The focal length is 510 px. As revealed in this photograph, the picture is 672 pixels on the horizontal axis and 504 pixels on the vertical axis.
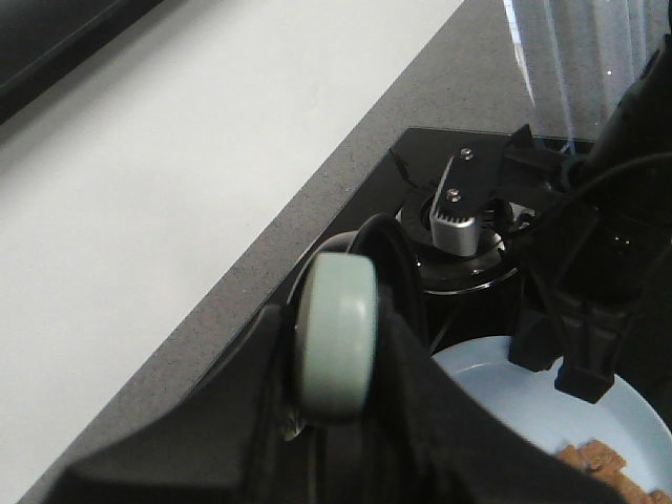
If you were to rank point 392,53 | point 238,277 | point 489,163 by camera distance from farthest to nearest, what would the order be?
point 392,53
point 238,277
point 489,163

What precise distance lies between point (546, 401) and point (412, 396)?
12.59 inches

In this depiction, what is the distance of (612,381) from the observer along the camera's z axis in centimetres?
25.0

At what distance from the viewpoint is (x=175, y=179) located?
59.3cm

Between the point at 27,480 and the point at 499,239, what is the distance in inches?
21.59

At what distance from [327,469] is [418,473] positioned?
0.087 meters

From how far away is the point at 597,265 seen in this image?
26.2 centimetres

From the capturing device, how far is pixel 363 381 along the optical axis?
0.101 m

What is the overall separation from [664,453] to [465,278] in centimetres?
20.9

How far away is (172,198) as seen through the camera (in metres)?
0.596

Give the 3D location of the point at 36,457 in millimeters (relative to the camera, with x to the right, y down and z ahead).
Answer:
(-318, 242, 548)

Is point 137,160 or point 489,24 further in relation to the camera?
point 489,24

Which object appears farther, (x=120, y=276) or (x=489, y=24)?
(x=489, y=24)

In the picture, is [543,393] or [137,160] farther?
[137,160]

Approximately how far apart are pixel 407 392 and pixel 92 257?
53.2 centimetres

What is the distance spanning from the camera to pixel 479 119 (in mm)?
682

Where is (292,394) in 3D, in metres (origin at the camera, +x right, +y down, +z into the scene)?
(-0.009, 0.034, 0.106)

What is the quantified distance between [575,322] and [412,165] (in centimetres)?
43.0

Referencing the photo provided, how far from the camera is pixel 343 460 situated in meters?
0.144

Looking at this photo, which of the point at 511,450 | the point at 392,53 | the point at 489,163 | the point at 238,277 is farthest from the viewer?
the point at 392,53

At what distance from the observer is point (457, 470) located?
60 mm

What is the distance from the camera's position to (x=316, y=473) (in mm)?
143

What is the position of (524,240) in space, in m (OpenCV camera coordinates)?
(0.105, 0.007, 0.289)
